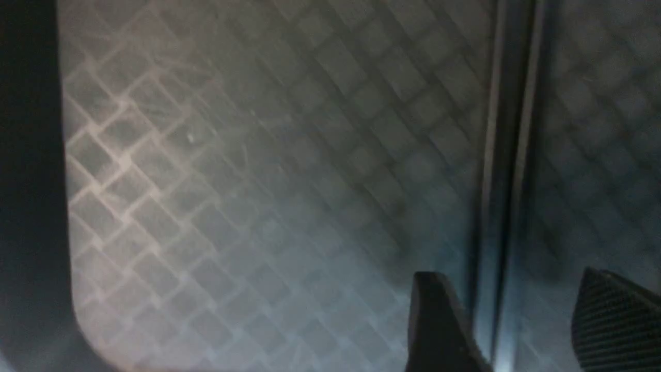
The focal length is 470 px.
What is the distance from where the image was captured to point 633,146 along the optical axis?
124 mm

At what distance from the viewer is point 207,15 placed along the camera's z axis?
0.115 metres

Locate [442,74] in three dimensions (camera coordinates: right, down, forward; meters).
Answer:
(0.027, -0.030, 0.117)

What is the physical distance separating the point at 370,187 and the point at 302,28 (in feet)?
0.146

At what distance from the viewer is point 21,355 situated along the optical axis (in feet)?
0.403

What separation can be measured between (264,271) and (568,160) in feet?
0.289

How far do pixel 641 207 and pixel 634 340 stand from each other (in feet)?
0.159

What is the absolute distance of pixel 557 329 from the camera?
0.138 metres

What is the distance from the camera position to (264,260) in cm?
13.2

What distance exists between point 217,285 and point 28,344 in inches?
2.00

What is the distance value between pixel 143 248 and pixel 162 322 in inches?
0.92

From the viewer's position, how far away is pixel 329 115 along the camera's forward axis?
0.399 ft

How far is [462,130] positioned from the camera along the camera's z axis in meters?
0.123

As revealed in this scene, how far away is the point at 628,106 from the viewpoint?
0.396 feet

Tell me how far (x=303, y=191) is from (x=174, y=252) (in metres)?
0.040

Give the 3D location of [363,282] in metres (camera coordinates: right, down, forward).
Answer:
(0.009, 0.026, 0.134)

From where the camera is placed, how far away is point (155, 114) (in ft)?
0.397

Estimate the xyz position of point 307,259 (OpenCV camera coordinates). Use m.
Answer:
(-0.007, 0.019, 0.132)
